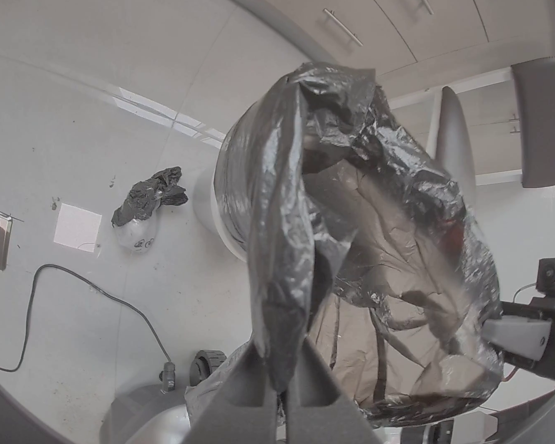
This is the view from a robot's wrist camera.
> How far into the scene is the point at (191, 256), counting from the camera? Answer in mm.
497
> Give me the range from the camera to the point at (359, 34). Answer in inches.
18.0
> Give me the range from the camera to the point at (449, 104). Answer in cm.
35.6
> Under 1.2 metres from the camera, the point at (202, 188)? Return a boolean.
True
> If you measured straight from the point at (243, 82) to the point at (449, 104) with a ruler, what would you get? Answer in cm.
52.7
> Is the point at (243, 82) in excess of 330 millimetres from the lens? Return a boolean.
True
